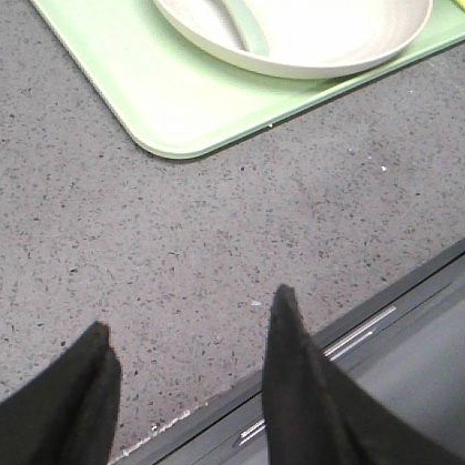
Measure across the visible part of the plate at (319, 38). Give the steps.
Physical size ≈ 16.1 cm
Opposite edges: (188, 38), (413, 38)
Apparent size = 413 - 188 = 225 px
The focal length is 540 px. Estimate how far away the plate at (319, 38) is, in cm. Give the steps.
Distance from the camera = focal length × physical size / apparent size = 540 × 16.1 / 225 = 38.6 cm
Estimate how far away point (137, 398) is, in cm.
26.6
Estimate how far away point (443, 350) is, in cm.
116.3
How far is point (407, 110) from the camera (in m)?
0.396
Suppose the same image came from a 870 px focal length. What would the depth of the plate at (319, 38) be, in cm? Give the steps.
Distance from the camera = focal length × physical size / apparent size = 870 × 16.1 / 225 = 62.3 cm
